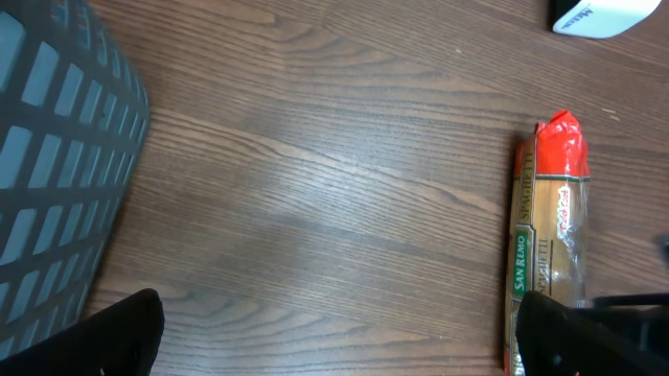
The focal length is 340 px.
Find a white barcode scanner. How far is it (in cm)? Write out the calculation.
Position in the image: (591, 19)
Endpoints: (557, 19), (642, 19)
Apparent size = 642 − 557 = 85 px
Physical size ≈ 8.6 cm
Distance = focal length × physical size / apparent size = 340 × 8.6 / 85 = 34.4 cm
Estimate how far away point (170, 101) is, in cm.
32.2
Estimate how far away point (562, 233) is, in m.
0.34
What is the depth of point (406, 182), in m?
0.36
